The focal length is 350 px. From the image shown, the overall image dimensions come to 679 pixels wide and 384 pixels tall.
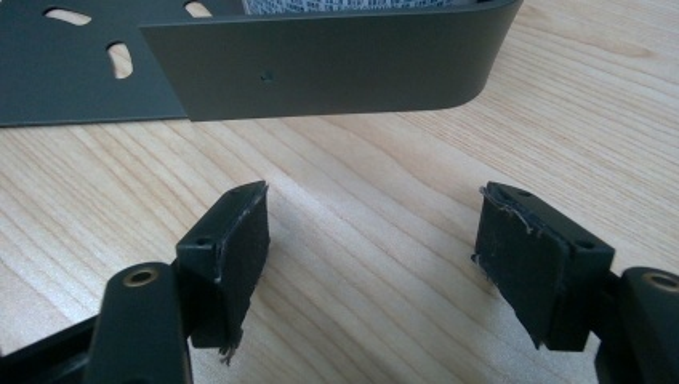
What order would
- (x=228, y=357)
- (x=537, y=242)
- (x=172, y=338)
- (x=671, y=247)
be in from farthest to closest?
(x=671, y=247)
(x=228, y=357)
(x=537, y=242)
(x=172, y=338)

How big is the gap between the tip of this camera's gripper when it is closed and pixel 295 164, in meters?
0.031

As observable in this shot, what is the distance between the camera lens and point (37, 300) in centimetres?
10.0

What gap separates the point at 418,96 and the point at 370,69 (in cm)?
2.4

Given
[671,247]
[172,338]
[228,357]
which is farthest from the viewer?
[671,247]

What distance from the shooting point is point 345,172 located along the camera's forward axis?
12.1 cm

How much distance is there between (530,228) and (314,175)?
2.78 inches

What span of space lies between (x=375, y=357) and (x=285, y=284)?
32 mm

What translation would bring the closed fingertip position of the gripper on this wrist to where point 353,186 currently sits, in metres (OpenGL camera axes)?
(-0.004, 0.008, -0.006)

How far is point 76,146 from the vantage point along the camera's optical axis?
0.127m

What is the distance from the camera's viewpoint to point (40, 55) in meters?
0.149

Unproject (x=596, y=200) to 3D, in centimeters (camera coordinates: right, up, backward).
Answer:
(8.6, -0.3, -11.5)

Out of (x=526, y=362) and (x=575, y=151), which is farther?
(x=575, y=151)

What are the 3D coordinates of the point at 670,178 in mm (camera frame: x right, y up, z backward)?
(114, 5, -119)

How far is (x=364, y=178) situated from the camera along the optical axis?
4.71 inches

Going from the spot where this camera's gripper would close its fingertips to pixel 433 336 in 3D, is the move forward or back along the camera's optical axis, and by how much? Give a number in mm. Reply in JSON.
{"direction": "back", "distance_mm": 17}

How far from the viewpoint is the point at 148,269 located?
60 millimetres

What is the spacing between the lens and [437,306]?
0.099 metres

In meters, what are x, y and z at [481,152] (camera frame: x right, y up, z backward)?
(0.051, 0.014, -0.125)

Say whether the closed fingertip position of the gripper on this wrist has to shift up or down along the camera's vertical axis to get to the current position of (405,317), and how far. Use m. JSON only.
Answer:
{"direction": "down", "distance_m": 0.029}

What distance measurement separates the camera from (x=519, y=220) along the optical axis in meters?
0.073

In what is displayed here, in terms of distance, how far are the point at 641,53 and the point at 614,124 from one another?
0.154ft

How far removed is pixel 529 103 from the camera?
0.448 feet

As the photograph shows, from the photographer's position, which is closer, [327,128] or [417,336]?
[417,336]

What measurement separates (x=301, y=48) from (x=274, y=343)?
8.6cm

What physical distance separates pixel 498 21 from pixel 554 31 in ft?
0.243

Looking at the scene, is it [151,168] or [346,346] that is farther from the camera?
[151,168]
